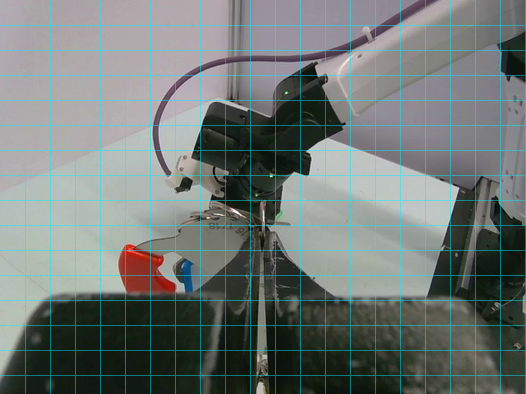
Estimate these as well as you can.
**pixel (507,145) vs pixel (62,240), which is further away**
pixel (62,240)

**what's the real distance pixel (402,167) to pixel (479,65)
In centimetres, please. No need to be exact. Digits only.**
25

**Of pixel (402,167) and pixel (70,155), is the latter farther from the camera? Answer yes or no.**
No.

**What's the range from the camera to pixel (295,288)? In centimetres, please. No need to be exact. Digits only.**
8

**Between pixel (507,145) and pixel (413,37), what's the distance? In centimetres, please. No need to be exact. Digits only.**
21

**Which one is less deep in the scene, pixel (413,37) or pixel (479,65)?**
pixel (413,37)

